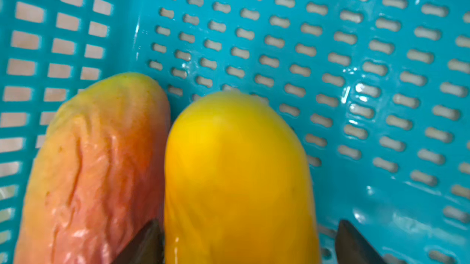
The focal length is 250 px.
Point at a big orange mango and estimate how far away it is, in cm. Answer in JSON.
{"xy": [242, 236], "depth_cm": 6.8}
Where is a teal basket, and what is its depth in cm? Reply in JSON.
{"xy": [409, 9], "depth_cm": 10.2}
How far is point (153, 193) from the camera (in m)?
0.101
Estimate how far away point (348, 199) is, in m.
0.111
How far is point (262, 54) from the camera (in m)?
0.119
